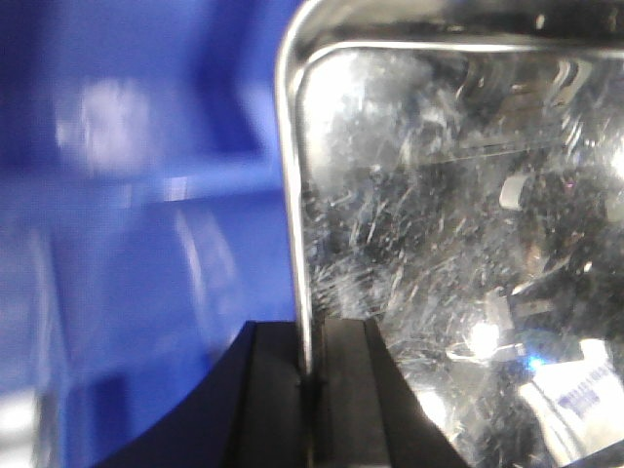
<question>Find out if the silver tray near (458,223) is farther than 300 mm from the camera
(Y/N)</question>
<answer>N</answer>
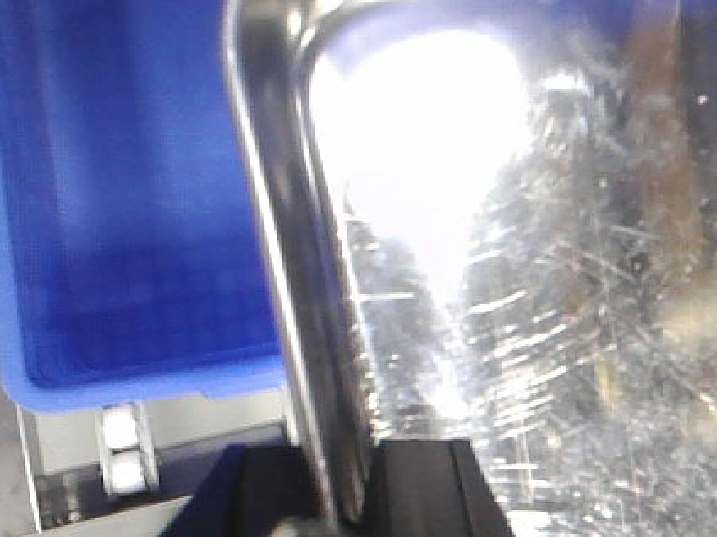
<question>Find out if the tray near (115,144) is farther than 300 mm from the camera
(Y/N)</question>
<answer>Y</answer>
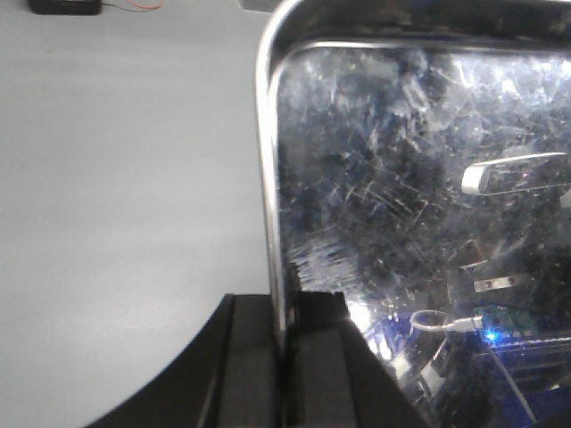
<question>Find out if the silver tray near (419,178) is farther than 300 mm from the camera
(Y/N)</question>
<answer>N</answer>
